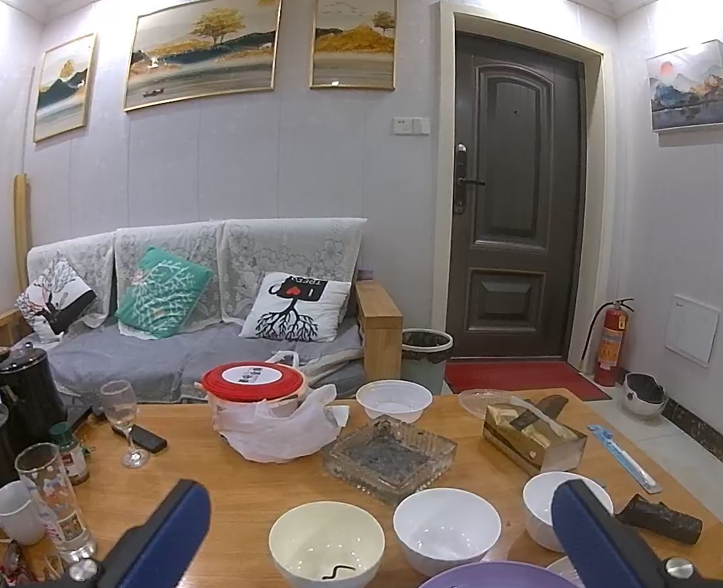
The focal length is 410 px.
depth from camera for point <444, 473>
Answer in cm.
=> 55.8
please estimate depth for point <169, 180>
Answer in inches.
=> 71.0
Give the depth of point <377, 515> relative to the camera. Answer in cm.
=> 46.9
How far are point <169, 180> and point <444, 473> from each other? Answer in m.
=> 1.862
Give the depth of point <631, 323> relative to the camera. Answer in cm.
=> 193.5
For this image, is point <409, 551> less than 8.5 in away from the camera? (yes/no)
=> no
